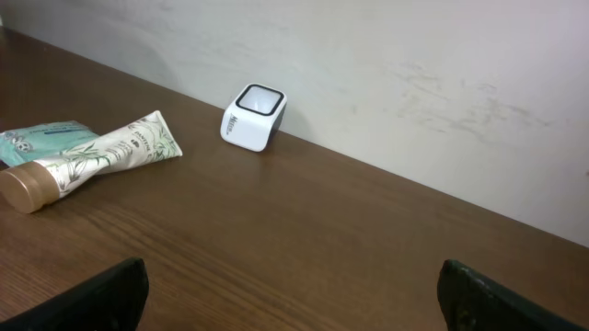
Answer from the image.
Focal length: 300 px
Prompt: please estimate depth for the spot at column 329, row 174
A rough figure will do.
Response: about 55 cm

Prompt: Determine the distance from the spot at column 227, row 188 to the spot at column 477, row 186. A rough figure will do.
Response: about 48 cm

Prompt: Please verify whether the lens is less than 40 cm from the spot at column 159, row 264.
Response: yep

